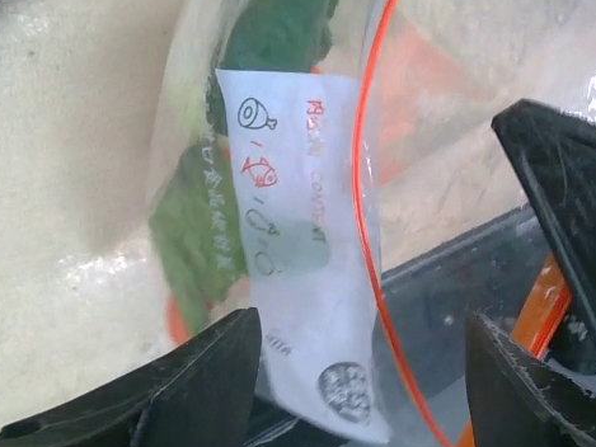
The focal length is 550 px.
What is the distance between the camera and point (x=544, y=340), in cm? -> about 15.6 centimeters
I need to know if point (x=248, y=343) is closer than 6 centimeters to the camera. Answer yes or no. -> no
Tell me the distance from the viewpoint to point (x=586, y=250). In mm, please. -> about 152 millimeters
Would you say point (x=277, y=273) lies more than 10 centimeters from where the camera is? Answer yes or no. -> yes
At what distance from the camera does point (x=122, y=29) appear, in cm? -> about 31.6 centimeters
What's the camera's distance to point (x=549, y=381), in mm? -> about 89 millimeters
